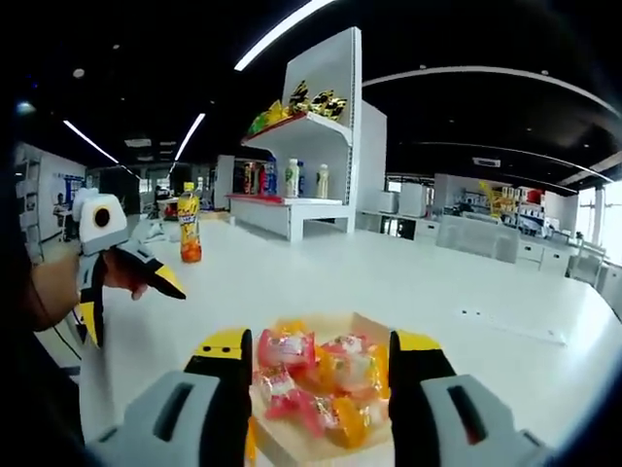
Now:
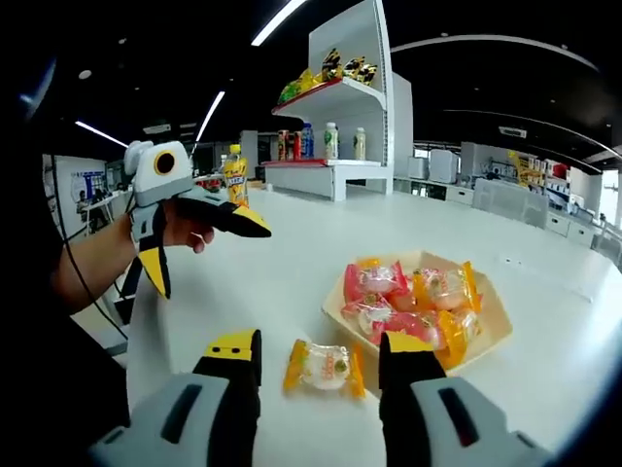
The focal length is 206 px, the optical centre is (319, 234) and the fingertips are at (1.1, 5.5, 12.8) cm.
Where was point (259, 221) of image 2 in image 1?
[175, 284]
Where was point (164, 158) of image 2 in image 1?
[101, 212]
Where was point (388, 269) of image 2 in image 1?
[300, 339]
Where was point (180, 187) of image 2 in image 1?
[117, 238]
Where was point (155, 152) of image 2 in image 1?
[93, 206]
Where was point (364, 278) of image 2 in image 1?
[271, 348]
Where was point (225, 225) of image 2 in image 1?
[152, 281]
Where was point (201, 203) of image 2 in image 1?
[133, 258]
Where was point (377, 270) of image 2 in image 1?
[286, 342]
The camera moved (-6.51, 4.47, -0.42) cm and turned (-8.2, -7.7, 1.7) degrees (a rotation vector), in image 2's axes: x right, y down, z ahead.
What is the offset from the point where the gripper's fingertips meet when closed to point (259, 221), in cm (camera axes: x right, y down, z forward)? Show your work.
In image 1: (175, 284)
Lens distortion: too large to triangulate
Depth by eye ≈ 20.6 cm
Right of the camera ≈ -6.3 cm
Down from the camera ≈ -1.3 cm
Offset = (right, down, depth) − fingertips = (-6.3, -1.3, 20.6) − (1.1, 5.5, 12.8) = (-7.4, -6.8, 7.8) cm
Would closing now pinch that exact spot? no
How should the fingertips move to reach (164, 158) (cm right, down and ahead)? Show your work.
In image 1: (101, 212)
Lens distortion: too large to triangulate
Depth by eye ≈ 16.8 cm
Right of the camera ≈ -17.3 cm
Down from the camera ≈ -8.4 cm
Offset = (right, down, depth) − fingertips = (-17.3, -8.4, 16.8) − (1.1, 5.5, 12.8) = (-18.4, -13.9, 4.0) cm
Would closing now pinch that exact spot? no
